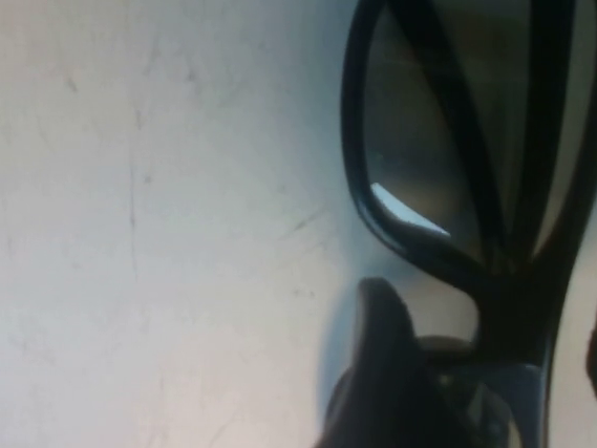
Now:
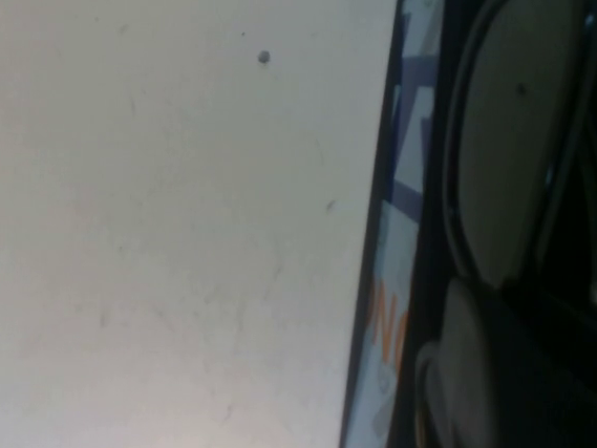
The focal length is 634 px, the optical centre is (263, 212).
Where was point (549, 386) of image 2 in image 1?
on the gripper
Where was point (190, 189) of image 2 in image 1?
out of view
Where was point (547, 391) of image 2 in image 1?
on the gripper
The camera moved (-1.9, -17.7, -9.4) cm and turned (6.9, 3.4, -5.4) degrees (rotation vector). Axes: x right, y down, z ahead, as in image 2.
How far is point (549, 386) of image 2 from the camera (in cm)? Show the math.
Match in image 1: it moves with the camera, so can't triangulate
Depth ≈ 7.2 cm
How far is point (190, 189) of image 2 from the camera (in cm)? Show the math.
Match in image 1: out of view, so can't triangulate
Depth ≈ 18.2 cm
